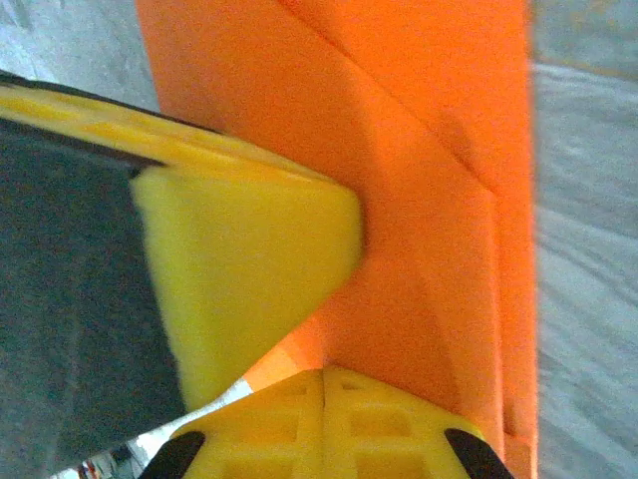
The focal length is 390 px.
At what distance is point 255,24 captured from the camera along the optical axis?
77 millimetres

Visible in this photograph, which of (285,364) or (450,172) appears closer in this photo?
(450,172)

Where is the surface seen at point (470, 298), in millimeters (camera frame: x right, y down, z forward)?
(24, 9, 63)

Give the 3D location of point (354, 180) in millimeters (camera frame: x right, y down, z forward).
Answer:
(6, -11, 72)

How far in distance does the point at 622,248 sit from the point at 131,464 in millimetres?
326

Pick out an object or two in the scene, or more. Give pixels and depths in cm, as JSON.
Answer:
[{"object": "paper", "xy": [429, 200], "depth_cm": 6.3}]

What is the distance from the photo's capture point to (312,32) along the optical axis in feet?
0.23

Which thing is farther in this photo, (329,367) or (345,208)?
(329,367)

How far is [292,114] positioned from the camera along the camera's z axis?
78 mm

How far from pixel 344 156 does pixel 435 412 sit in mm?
49

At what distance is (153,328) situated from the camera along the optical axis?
0.163 ft

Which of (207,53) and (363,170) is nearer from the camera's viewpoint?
(363,170)

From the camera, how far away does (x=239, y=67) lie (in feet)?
0.28

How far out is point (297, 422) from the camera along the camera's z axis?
0.07 metres

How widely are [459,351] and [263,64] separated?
0.218 feet

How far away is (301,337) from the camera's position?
0.10 meters

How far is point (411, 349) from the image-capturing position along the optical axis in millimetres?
74

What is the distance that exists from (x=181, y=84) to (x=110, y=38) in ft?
0.14
